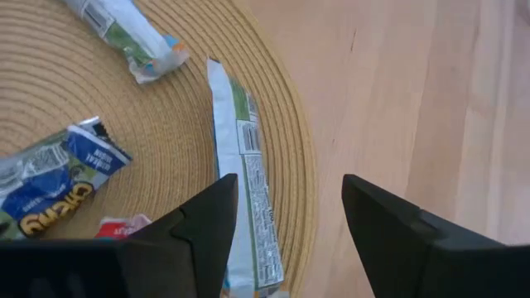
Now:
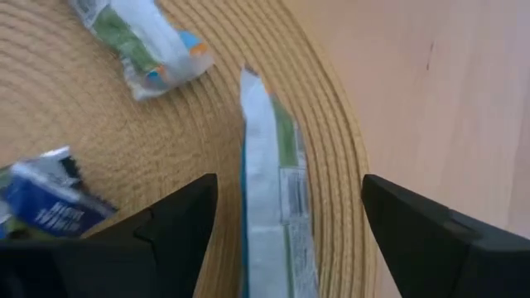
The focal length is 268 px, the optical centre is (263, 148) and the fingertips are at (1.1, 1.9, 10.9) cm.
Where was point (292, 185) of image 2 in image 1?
[245, 131]
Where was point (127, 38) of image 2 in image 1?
[130, 43]
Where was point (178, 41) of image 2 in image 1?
[163, 43]
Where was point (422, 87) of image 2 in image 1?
[348, 63]
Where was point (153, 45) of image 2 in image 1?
[147, 46]
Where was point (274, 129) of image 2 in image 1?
[231, 96]
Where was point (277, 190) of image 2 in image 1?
[235, 134]
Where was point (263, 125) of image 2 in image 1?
[224, 94]
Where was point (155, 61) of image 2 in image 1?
[149, 57]
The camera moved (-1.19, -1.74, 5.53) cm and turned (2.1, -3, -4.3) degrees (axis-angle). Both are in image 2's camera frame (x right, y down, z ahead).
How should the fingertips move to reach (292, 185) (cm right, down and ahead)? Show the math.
Match in image 1: (245, 131)
Lens distortion: small
Corrected for the turn = (245, 131) rotated by (-2.1, 3, 4.3) degrees = (260, 140)
Shift in y = 140 − 185 = -45 px
Pixels from centre = 140 − 148 = -8 px
Depth = (focal length × move down − pixels from centre × move ahead) / shift = (268 × (-1.74) − (-8) × 5.53) / (-45) = (-466.32 − (-44.24)) / (-45) = -422.08 / (-45) = 9.4 cm
Right of the camera = (x − centre x) × depth / focal length = (292 − 263) × 9.4 / 268 = 1.0 cm
Down from the camera = (y − centre y) × depth / focal length = (185 − 148) × 9.4 / 268 = 1.3 cm
Offset = (right, down, depth) − fingertips = (1.0, 1.3, 9.4) − (1.1, 1.9, 10.9) = (-0.1, -0.6, -1.5) cm
Between the fingers? maybe
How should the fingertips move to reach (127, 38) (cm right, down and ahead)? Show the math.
Match in image 1: (130, 43)
Lens distortion: small
Corrected for the turn = (130, 43) rotated by (-2.1, 3, 4.3) degrees = (156, 48)
Shift in x = 156 − 127 = 29 px
Pixels from centre = 156 − 263 = -107 px
Depth = (focal length × move right − pixels from centre × move ahead) / shift = (268 × (-1.19) − (-107) × 5.53) / 29 = (-318.92 − (-591.71)) / 29 = 272.79 / 29 = 9.4 cm
Right of the camera = (x − centre x) × depth / focal length = (127 − 263) × 9.4 / 268 = -4.8 cm
Down from the camera = (y − centre y) × depth / focal length = (38 − 148) × 9.4 / 268 = -3.9 cm
Offset = (right, down, depth) − fingertips = (-4.8, -3.9, 9.4) − (1.1, 1.9, 10.9) = (-5.9, -5.8, -1.5) cm
Between the fingers? no
